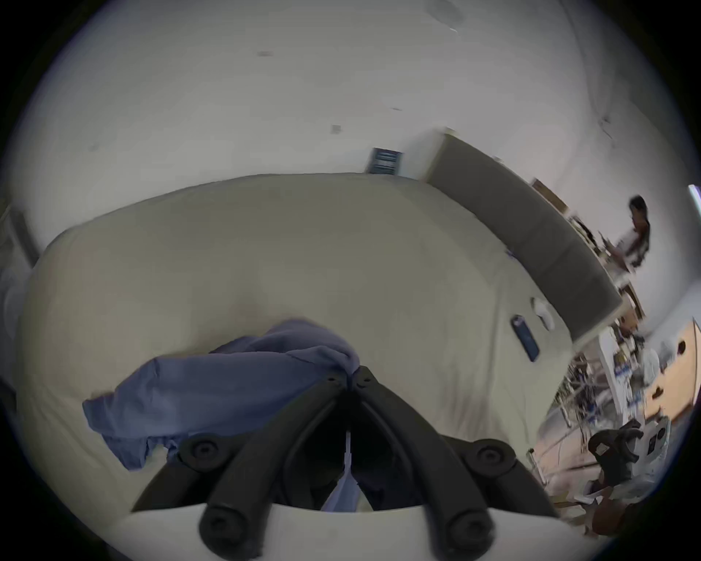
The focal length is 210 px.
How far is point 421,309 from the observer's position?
1.436 ft

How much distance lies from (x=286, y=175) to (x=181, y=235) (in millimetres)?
457

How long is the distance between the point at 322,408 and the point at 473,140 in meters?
1.607

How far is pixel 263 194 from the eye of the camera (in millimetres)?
584

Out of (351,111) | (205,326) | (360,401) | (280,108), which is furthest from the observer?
(351,111)

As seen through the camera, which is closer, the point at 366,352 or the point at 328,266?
the point at 366,352

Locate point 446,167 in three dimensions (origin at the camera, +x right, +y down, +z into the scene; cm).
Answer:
(49.0, -58.3, 89.0)

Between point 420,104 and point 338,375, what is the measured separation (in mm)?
1145

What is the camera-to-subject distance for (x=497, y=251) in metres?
0.682

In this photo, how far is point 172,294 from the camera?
30.2 cm

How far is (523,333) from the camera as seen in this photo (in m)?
0.473

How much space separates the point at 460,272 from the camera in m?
0.559

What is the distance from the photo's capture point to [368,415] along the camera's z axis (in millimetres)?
75

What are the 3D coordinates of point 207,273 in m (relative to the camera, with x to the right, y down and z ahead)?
(-0.290, -0.016, 0.356)

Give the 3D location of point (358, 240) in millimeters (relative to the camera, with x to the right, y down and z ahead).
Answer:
(19, -107, 533)

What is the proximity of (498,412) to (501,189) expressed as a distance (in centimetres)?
83.5

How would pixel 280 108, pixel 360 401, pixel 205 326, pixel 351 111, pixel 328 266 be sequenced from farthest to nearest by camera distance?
1. pixel 351 111
2. pixel 280 108
3. pixel 328 266
4. pixel 205 326
5. pixel 360 401

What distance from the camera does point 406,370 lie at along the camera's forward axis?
34.0 cm

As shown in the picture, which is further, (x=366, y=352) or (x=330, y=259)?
(x=330, y=259)

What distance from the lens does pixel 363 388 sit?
85 mm

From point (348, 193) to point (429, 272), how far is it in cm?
40.9

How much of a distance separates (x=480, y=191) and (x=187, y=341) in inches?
44.01
